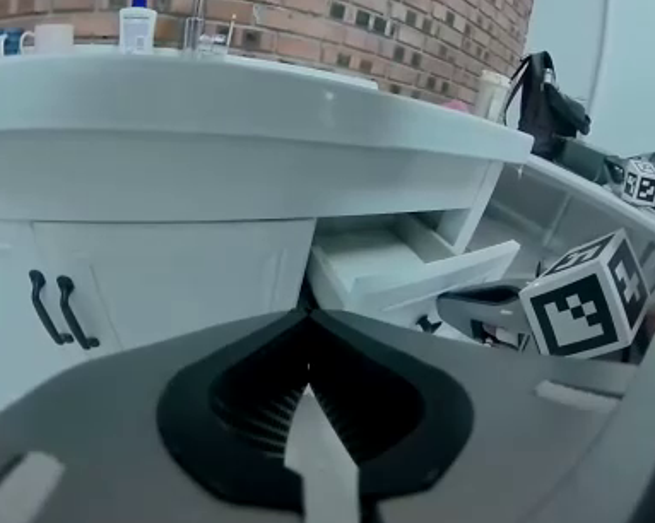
Please give distance of the spot at [248, 185] from the cupboard doors at [105, 286]. Round it.
about 19 cm

At what distance from the camera does the spot at [94, 159] appear? Round it.
about 14 cm

In this picture, how far from the camera is the cupboard doors at [105, 286]? Round it.
about 23 cm

